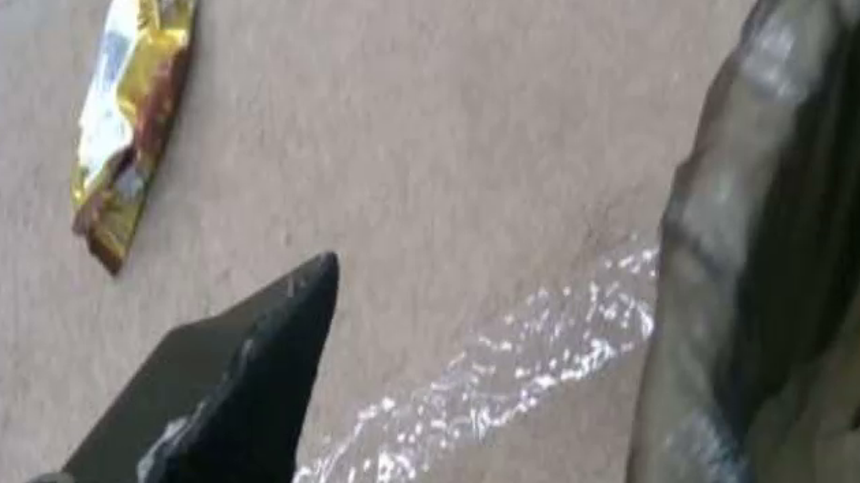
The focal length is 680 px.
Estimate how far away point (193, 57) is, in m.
0.489
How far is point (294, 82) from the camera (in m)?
0.465
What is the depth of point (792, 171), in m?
0.114
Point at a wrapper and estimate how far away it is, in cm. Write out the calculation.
Pixel: (144, 51)
Endpoints: (83, 108), (168, 131)
Size in pixels = √((168 - 83)² + (131 - 108)²) = 88 px
Physical size ≈ 6.1 cm
Distance from the camera = focal length × physical size / size in pixels = 680 × 6.1 / 88 = 47.1 cm
